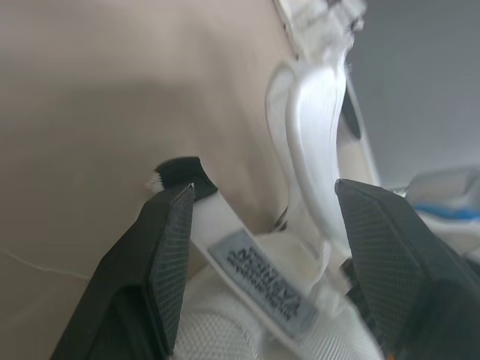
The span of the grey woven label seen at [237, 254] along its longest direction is 4 cm.
